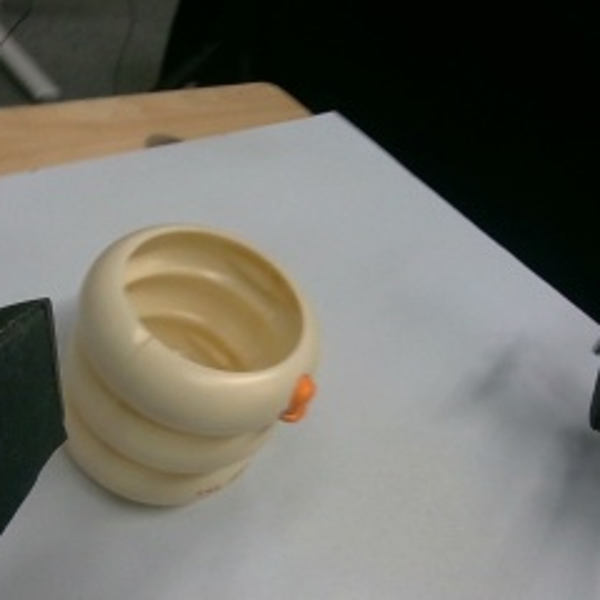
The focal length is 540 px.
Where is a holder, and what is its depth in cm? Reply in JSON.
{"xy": [191, 363], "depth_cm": 19.5}
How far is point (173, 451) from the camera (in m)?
0.21
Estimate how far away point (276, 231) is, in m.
0.45
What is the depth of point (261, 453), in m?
0.30
